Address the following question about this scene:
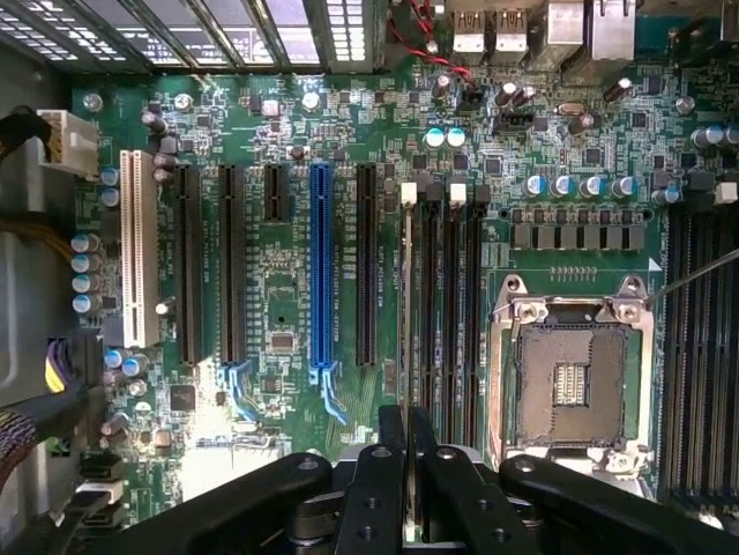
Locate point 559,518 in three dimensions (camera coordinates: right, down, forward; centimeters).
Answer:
(3.9, 4.8, 9.2)

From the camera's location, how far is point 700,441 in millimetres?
211

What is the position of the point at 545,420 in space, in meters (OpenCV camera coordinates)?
(0.082, 0.064, 0.211)

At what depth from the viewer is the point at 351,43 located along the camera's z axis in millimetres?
177

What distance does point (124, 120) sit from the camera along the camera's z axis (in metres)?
0.21

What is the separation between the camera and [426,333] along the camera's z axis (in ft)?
0.69

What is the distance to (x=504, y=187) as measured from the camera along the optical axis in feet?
0.68

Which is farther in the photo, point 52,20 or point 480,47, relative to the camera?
point 480,47

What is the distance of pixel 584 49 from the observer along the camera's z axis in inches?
7.11

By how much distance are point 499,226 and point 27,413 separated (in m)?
0.19

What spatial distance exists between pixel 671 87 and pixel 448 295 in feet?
0.46

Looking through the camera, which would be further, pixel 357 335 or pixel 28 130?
pixel 357 335

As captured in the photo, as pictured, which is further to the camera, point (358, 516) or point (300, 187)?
point (300, 187)

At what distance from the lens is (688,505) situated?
20.4cm

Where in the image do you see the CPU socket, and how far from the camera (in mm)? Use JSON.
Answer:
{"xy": [572, 380], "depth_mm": 210}

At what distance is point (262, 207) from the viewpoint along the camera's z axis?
0.686ft

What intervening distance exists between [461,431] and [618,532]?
13.1 cm

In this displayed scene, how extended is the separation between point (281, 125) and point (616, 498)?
0.613 ft

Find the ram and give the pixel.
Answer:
(407, 302)
